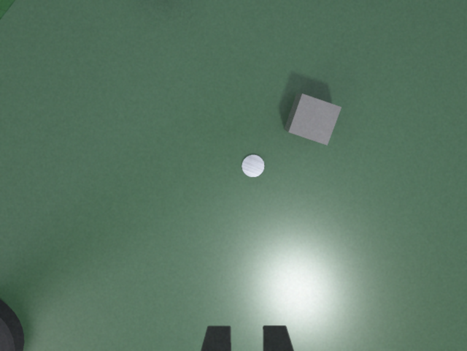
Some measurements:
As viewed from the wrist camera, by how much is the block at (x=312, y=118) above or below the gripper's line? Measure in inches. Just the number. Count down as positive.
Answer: -3
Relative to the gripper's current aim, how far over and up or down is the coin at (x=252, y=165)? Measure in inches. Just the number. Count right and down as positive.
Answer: +0, -1
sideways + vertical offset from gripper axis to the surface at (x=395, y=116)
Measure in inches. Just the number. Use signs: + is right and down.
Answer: +5, -3
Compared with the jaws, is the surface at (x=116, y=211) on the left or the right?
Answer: left
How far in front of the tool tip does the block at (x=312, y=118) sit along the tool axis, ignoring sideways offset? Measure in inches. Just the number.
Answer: 8
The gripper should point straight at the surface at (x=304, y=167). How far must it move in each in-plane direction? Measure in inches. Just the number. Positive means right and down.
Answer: +2, -1
